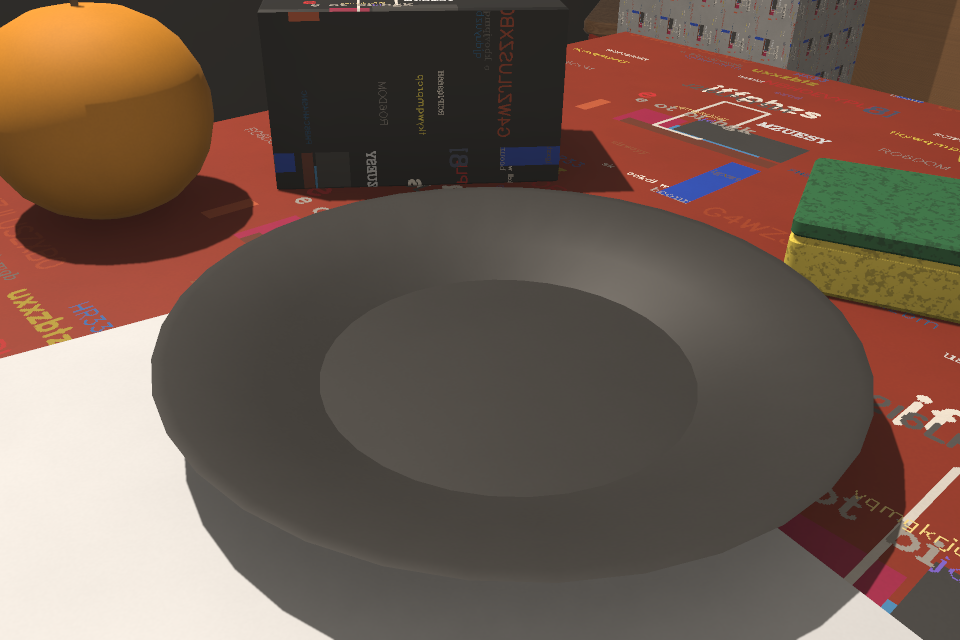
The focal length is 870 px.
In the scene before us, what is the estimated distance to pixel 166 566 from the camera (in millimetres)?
174

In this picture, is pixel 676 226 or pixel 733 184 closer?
pixel 676 226

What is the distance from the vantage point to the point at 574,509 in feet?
0.582

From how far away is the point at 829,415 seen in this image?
0.192 metres

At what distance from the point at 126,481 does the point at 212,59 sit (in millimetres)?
2590

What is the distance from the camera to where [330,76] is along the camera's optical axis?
32.2 centimetres

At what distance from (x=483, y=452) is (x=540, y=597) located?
40 millimetres

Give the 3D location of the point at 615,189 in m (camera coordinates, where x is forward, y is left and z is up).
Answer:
(0.349, -0.055, 0.053)

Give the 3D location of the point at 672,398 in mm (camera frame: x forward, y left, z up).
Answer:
(218, -49, -20)

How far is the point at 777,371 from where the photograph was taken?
21.5cm

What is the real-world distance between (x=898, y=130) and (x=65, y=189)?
366 mm

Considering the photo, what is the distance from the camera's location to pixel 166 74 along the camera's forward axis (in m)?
0.287

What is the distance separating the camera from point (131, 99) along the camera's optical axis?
0.277m

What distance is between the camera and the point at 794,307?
233mm

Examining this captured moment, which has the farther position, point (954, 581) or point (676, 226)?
point (676, 226)

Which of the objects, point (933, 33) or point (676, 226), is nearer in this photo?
point (676, 226)

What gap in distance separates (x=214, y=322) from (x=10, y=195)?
0.165 meters

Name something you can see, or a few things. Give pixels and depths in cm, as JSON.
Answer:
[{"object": "plate", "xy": [512, 384], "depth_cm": 22.3}]
